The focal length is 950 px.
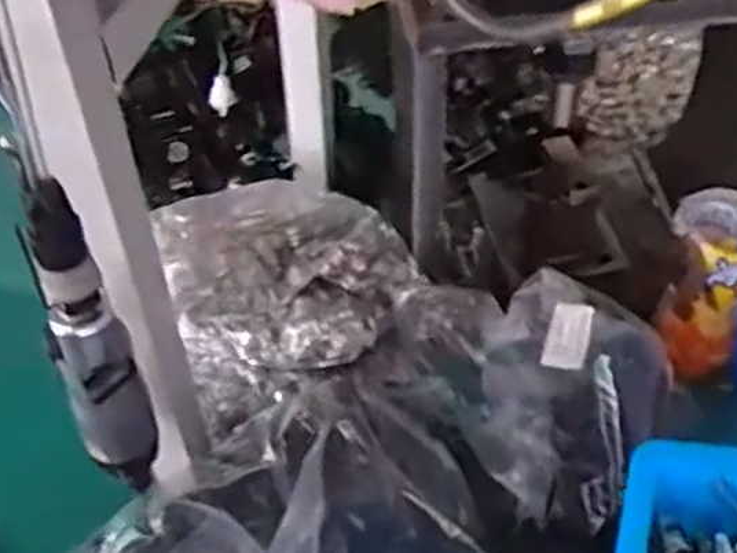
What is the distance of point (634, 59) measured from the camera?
0.958 m

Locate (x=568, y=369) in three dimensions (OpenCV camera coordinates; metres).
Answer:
(0.129, 0.060, 0.613)

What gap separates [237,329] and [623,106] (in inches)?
18.41

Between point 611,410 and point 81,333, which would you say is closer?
point 81,333

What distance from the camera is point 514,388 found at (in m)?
0.635

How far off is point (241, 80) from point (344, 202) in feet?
1.001

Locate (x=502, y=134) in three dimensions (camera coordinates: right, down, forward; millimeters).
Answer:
(117, -124, 828)

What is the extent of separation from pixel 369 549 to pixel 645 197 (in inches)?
16.68

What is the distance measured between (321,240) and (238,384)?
120mm

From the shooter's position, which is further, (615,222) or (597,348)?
(615,222)

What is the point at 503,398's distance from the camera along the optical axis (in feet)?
2.092

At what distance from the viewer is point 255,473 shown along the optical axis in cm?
58.5

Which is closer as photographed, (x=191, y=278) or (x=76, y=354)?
(x=76, y=354)

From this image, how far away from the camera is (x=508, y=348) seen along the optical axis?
1.959ft

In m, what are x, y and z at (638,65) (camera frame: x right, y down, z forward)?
(0.271, -0.212, 0.954)

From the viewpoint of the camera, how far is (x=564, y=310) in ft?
1.934

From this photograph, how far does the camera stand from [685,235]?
0.652 m

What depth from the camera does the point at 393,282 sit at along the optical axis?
2.249ft

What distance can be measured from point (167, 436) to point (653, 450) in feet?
0.951

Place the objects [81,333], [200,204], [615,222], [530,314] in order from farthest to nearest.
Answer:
[615,222] → [200,204] → [530,314] → [81,333]

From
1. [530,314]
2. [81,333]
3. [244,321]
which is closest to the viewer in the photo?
[81,333]

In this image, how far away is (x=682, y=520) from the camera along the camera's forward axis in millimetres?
509

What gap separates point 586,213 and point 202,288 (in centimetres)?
29.8
